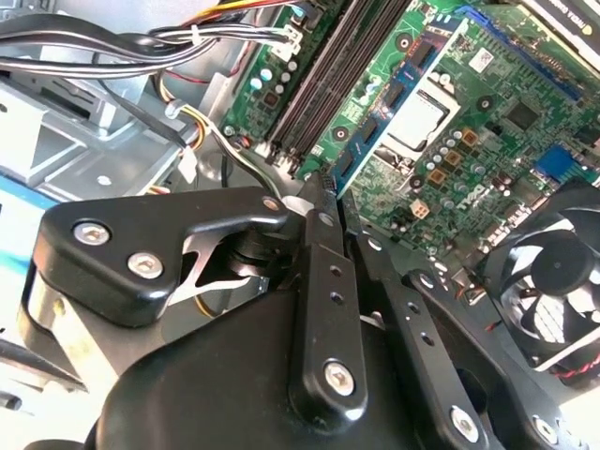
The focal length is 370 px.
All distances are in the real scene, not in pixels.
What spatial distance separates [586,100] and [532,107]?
0.036 m

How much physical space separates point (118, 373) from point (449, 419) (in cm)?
6.0

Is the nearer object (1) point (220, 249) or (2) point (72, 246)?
(2) point (72, 246)

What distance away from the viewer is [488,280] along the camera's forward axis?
266 mm

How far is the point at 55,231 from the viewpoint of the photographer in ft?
0.233

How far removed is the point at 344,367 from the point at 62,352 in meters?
0.063

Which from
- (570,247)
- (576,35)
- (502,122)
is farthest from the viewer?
(502,122)

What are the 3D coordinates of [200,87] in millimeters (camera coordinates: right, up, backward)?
(-75, 102, -281)

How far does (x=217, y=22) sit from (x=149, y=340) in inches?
7.30

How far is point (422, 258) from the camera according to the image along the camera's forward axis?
0.345m

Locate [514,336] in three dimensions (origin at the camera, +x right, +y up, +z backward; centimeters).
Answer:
(13.5, -7.1, -23.0)

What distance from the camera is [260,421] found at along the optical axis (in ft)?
0.197

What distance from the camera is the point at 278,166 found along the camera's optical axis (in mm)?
280

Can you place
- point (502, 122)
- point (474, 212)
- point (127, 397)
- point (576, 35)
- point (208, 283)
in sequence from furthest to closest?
point (474, 212) → point (502, 122) → point (576, 35) → point (208, 283) → point (127, 397)

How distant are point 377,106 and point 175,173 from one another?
20.0cm

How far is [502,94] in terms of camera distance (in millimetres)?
263

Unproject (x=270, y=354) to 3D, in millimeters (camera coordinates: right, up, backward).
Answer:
(-6, -26, -73)

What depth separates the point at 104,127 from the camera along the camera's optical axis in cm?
29.1

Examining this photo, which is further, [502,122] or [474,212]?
[474,212]

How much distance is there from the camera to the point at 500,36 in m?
0.239

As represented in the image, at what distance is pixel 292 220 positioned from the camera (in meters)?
0.123

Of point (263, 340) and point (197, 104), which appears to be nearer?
point (263, 340)
